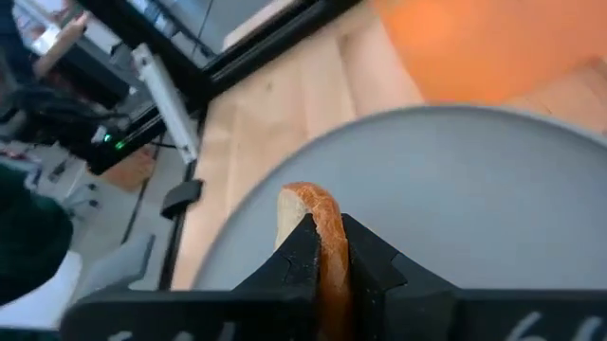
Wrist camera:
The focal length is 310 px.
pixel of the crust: <322, 232>
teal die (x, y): No teal die in view.
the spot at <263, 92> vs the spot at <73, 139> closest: spot at <263, 92>
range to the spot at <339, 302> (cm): 7.9
